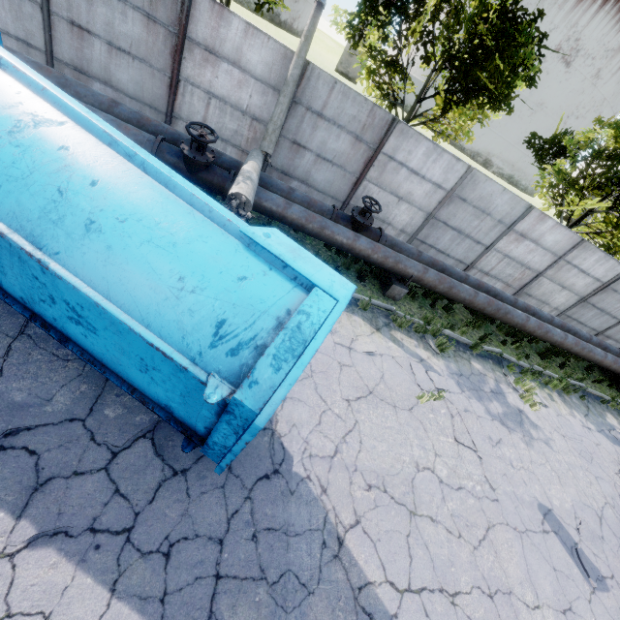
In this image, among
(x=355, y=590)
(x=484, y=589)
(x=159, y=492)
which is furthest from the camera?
(x=484, y=589)

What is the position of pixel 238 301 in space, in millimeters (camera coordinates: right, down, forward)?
(-652, -75, 2840)

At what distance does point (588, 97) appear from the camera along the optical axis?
6022 cm

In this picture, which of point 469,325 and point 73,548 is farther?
point 469,325

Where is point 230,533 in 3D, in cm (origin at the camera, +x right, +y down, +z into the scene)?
(-97, 272, 378)

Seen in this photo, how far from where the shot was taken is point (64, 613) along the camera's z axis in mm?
2814

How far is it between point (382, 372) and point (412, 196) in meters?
6.46

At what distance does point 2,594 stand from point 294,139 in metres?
10.2

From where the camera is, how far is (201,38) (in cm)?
763

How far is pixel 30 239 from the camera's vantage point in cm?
283

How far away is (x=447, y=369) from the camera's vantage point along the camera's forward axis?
8.38m

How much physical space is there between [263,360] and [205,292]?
831 mm

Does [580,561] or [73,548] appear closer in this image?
[73,548]

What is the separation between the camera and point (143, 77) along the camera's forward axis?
8109 millimetres

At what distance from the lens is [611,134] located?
37.4 ft

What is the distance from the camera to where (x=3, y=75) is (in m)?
3.18

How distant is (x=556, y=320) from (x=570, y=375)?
212 centimetres

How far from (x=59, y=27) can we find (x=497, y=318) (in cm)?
1432

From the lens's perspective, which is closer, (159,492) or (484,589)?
(159,492)

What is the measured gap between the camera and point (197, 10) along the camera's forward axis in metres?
7.29

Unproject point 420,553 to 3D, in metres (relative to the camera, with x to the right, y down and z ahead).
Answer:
(1.68, 3.69, 4.70)

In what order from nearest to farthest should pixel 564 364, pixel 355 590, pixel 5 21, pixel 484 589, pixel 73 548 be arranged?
pixel 73 548
pixel 355 590
pixel 484 589
pixel 5 21
pixel 564 364

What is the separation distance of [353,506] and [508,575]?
3017mm
